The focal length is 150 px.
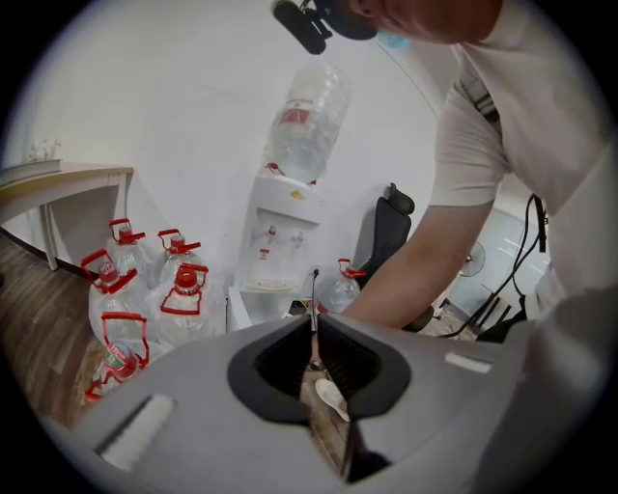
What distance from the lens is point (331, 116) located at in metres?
0.431

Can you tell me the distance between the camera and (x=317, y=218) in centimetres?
53.7

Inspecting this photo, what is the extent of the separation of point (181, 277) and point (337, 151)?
0.916m

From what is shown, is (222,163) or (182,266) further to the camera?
(222,163)

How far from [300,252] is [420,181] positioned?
134.7 cm

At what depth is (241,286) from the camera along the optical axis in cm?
53.3

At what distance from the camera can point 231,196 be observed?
2.069 ft

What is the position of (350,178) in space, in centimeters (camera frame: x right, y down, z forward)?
(25.1, -41.7, 84.1)

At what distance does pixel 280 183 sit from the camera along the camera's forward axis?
0.435 meters

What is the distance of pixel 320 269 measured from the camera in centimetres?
102.6

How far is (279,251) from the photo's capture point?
56.1 centimetres

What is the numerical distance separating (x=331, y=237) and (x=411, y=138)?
1086mm

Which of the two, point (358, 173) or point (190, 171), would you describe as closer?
point (190, 171)

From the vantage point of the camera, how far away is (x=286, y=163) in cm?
48.4

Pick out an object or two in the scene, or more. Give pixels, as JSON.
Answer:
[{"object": "white water dispenser", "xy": [287, 227]}]

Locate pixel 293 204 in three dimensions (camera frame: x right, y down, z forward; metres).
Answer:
(-0.056, -0.138, 0.477)

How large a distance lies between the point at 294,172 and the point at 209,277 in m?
0.500

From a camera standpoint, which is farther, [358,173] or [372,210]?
[372,210]
